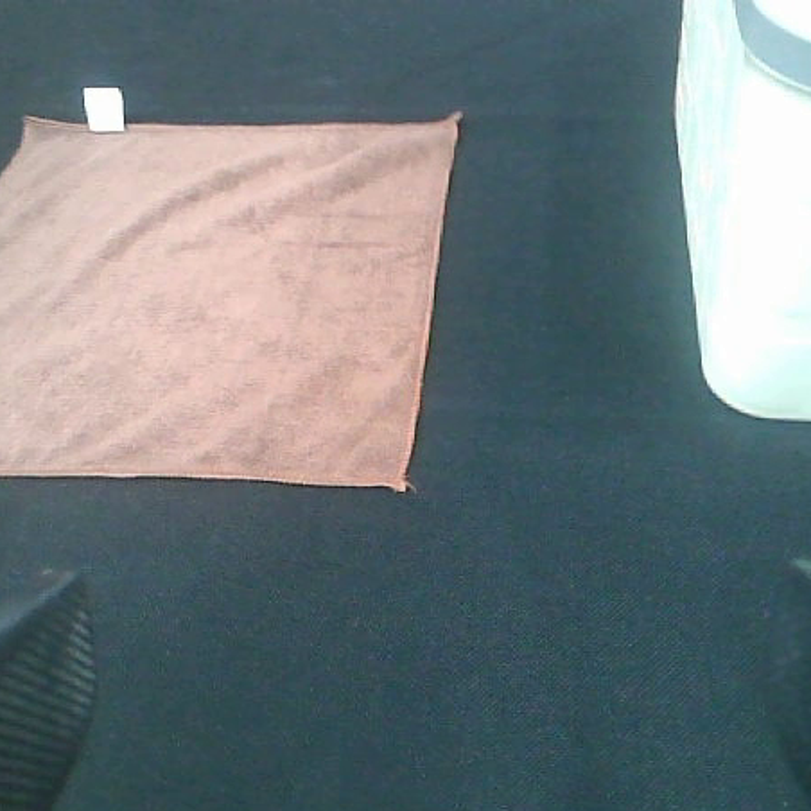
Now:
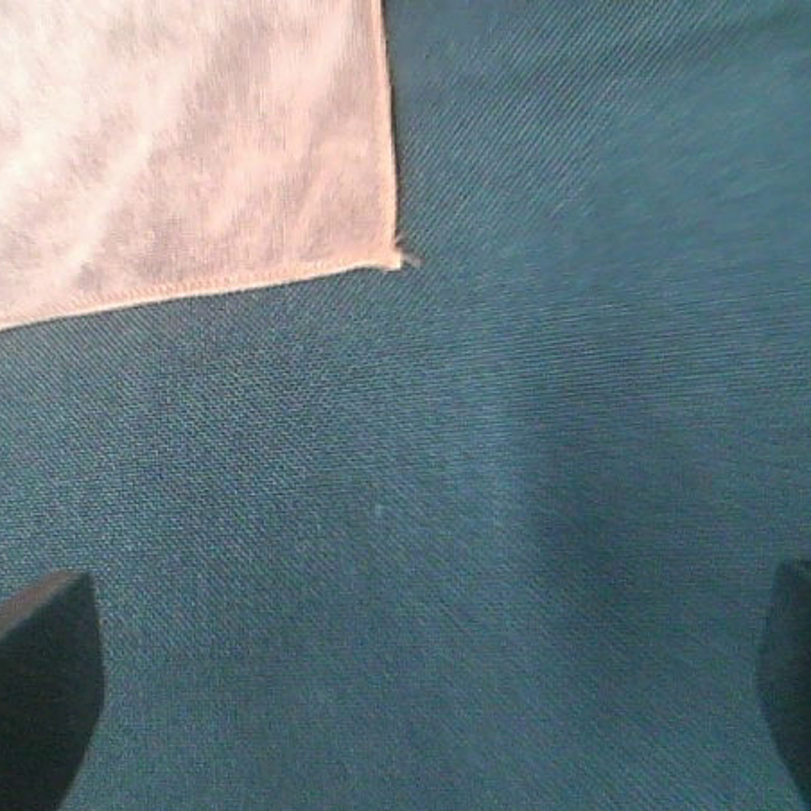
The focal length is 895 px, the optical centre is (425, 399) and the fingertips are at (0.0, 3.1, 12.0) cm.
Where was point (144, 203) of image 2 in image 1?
[258, 427]
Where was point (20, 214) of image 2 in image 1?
[174, 418]
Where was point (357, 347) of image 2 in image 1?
[366, 528]
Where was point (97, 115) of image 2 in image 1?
[242, 380]
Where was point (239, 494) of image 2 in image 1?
[265, 600]
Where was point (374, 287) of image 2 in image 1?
[386, 498]
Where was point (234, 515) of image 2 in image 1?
[258, 612]
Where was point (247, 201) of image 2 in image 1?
[320, 440]
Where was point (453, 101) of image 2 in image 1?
[452, 419]
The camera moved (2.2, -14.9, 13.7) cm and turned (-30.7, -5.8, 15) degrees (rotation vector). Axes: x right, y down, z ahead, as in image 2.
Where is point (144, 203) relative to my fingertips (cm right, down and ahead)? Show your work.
Match in image 1: (258, 427)
Lens distortion: small
Corrected for the turn = (258, 427) rotated by (30.7, 5.8, -15) degrees = (282, -47)
Shift in y = -47 - 203 = -250 px
Pixels from centre = -47 - 399 = -446 px
Depth = (focal length · move down - pixels from centre · move ahead) / shift = (895 · (-14.9) - (-446) · 13.7) / (-250) = (-13335.5 - (-6110.2)) / (-250) = -7225.3 / (-250) = 28.9 cm
Right of the camera = (x - centre x) · depth / focal length = (144 - 425) · 28.9 / 895 = -9.1 cm
Down from the camera = (y - centre y) · depth / focal length = (203 - 399) · 28.9 / 895 = -6.3 cm
From the fingertips = (right, down, depth) - fingertips = (-9.1, -6.3, 28.9) - (0.0, 3.1, 12.0) = (-9.1, -9.4, 16.9) cm
If I closed now, would that point be between the fingertips? no
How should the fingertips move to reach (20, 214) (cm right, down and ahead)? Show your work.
Match in image 1: (174, 418)
Lens distortion: small
Corrected for the turn = (174, 418) rotated by (30.7, 5.8, -15) degrees = (193, -30)
Shift in y = -30 - 214 = -244 px
Pixels from centre = -30 - 399 = -429 px
Depth = (focal length · move down - pixels from centre · move ahead) / shift = (895 · (-14.9) - (-429) · 13.7) / (-244) = (-13335.5 - (-5877.3)) / (-244) = -7458.2 / (-244) = 30.6 cm
Right of the camera ≈ -13.7 cm
Down from the camera ≈ -6.2 cm
From the fingertips = (right, down, depth) - fingertips = (-13.7, -6.2, 30.6) - (0.0, 3.1, 12.0) = (-13.7, -9.3, 18.6) cm
If I closed now, would that point be between the fingertips? no
